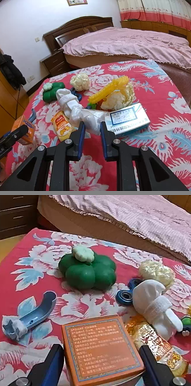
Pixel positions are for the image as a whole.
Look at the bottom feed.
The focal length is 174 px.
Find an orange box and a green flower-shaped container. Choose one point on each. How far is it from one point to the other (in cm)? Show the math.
Orange box: at (102, 351), depth ≈ 10.5 cm
Green flower-shaped container: at (88, 271), depth ≈ 25.1 cm
Offset in the image plane ≈ 8.0 cm
Depth offset = 25.1 − 10.5 = 14.6 cm
Total distance = √(offset in the image plane² + depth offset²) = √(8.0² + 14.6²) = 16.6 cm
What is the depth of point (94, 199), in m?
1.027
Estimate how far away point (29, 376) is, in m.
0.081
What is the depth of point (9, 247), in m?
1.246
